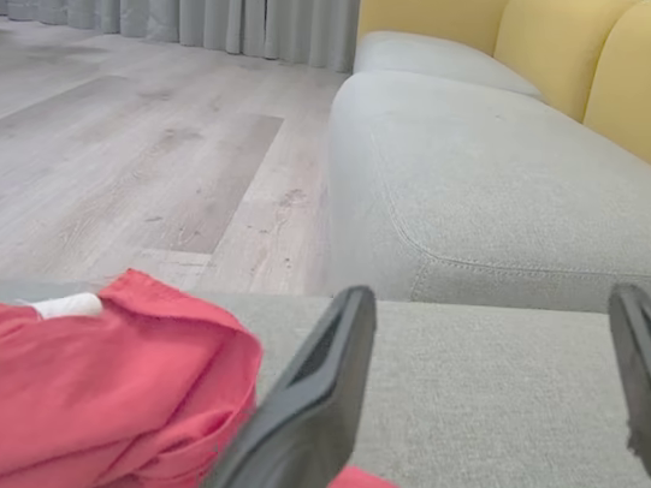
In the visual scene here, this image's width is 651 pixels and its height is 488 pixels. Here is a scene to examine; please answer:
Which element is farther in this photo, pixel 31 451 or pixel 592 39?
pixel 592 39

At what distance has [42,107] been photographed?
2093mm

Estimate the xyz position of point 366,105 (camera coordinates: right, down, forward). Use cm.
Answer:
(8.0, -26.4, 114.6)

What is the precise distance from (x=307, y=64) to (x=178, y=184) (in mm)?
2195

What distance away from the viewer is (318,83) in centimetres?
308.3

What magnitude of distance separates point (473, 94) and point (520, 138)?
370 mm

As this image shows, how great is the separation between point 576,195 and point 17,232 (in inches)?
41.40

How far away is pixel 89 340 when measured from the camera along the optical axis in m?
0.22

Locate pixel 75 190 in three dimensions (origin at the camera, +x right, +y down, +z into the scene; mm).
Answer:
(-538, -118, 1494)

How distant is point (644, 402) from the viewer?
77 millimetres

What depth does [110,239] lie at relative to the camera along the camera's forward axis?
4.206ft

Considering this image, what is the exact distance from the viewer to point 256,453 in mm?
73

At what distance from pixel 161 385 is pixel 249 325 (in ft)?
0.47

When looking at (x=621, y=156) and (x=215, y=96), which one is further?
(x=215, y=96)

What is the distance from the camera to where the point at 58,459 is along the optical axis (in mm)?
190

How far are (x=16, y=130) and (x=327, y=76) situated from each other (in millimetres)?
1795

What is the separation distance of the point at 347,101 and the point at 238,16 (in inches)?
96.61

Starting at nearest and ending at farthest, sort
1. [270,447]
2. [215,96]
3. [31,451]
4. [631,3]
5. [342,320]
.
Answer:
[270,447] < [342,320] < [31,451] < [631,3] < [215,96]

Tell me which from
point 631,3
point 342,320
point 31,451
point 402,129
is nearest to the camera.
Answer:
point 342,320

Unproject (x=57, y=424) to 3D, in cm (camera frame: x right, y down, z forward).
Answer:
(-7.5, 5.3, 19.3)

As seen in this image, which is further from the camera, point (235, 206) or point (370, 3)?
point (370, 3)

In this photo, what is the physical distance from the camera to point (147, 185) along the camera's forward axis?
5.144ft

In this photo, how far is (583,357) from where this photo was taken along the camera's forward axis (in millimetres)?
334
